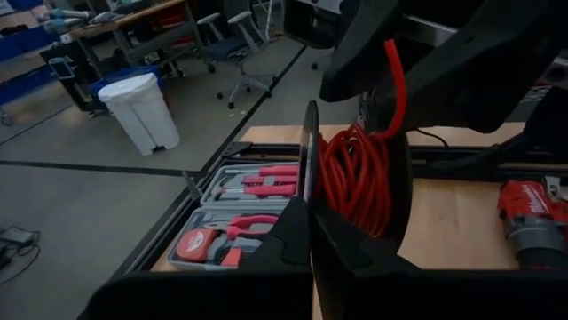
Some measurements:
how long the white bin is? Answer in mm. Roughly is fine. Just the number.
624
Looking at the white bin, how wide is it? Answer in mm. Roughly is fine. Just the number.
393
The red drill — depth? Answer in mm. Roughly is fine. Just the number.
354
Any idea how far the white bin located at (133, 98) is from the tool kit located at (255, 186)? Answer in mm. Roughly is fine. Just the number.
2071
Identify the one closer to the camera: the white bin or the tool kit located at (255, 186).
tool kit
